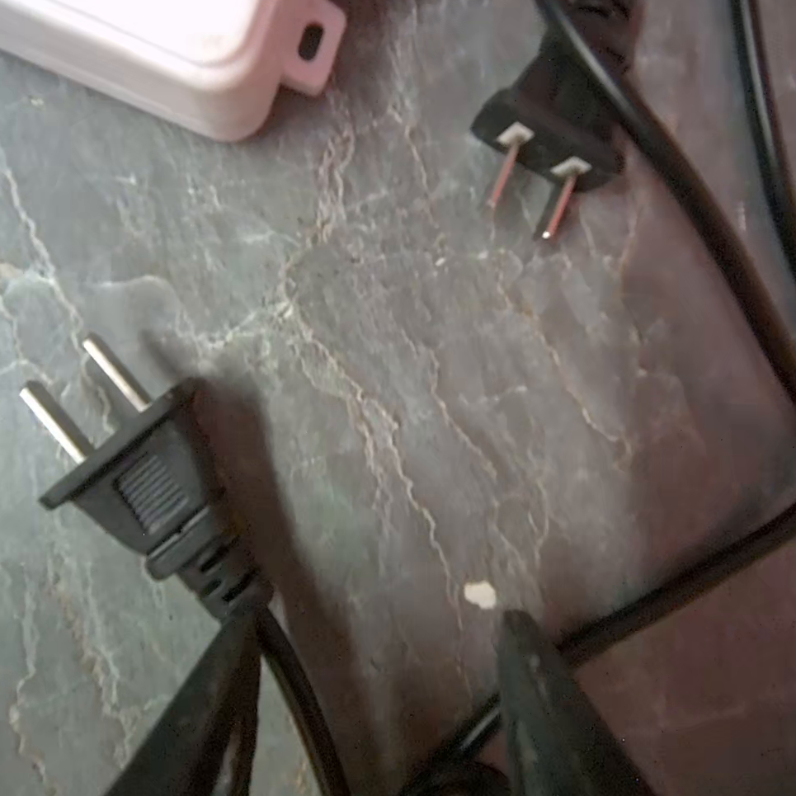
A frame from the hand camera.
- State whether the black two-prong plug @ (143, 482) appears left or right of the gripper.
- Left, judging by the image.
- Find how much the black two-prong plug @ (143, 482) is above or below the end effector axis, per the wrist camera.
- The black two-prong plug @ (143, 482) is 2.4 centimetres up.
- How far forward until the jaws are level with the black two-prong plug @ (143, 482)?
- Around 1.1 centimetres to go.
